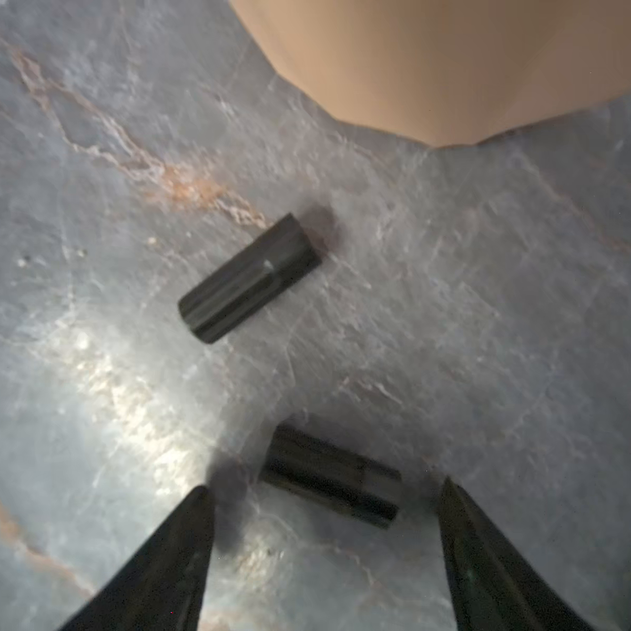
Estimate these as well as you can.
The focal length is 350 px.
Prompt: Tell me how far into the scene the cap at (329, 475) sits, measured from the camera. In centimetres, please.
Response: 9 cm, roughly.

